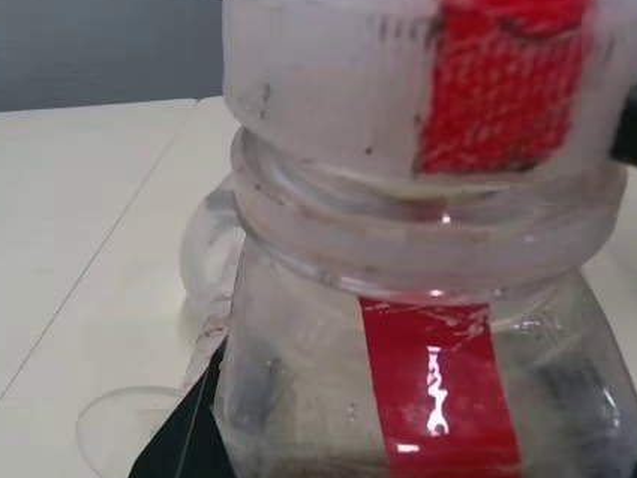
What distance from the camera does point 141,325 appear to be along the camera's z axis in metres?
0.32

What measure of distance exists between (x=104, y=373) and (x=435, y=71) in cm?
26.9

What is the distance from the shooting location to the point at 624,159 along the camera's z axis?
65mm

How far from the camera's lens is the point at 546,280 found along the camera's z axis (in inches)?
2.41

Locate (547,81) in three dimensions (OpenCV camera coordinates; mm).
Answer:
(24, -16, 61)

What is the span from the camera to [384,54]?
0.06 m

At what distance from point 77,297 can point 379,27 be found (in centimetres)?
32.6

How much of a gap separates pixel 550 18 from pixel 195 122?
521mm

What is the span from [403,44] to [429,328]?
0.094ft

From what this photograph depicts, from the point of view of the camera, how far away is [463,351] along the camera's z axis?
59mm

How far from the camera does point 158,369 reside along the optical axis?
0.28 meters

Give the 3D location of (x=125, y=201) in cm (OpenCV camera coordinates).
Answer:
(-14.0, -2.7, 44.2)

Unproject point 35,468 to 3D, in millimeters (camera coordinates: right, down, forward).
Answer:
(-118, 96, 245)

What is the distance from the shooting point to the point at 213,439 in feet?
0.21

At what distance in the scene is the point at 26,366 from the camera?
0.30 metres

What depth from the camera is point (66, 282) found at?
1.189 ft
